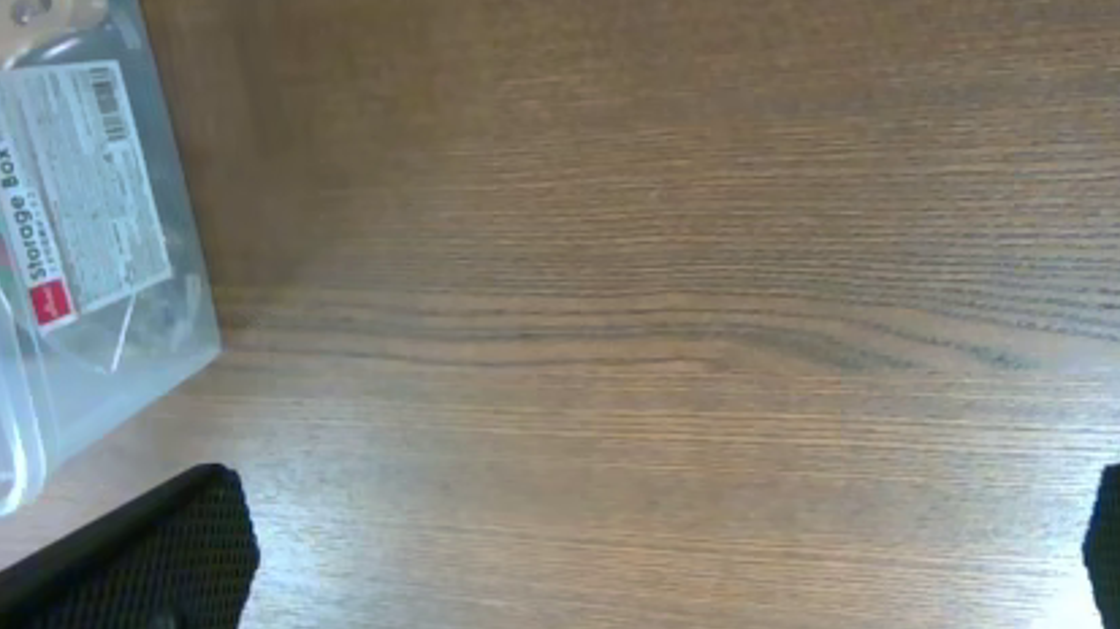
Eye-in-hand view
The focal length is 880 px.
Input: If someone blew on the container at pixel x=1, y=253 from the side facing the middle of the photo, which way would it drift in the image, right or left?
Output: left
Input: If the two vertical halves of the frame changed places, would the container at pixel x=1, y=253 be found to the left of the centre line?
Output: no
